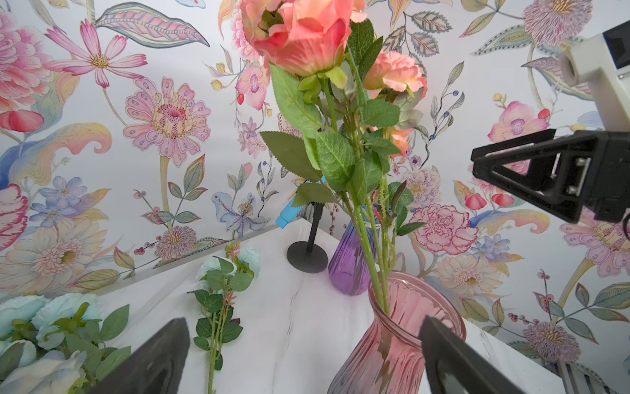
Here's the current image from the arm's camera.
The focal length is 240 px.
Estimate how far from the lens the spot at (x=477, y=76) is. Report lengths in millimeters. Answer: 570
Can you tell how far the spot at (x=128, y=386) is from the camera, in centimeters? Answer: 6.3
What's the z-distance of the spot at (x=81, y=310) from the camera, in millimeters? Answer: 320
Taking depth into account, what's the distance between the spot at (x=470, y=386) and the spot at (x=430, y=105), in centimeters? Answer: 67.7
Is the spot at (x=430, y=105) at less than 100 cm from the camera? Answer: Yes
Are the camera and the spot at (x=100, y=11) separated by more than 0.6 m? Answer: No
